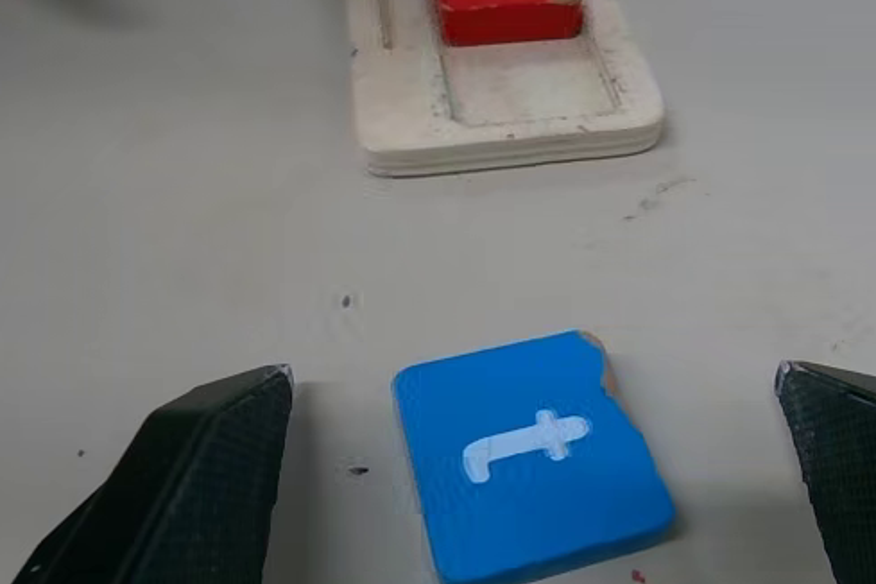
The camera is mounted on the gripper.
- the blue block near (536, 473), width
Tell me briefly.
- The estimated width of the blue block near (536, 473) is 2.9 cm.
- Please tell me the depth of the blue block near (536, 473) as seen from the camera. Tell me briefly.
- The camera is separated from the blue block near (536, 473) by 8.9 cm.
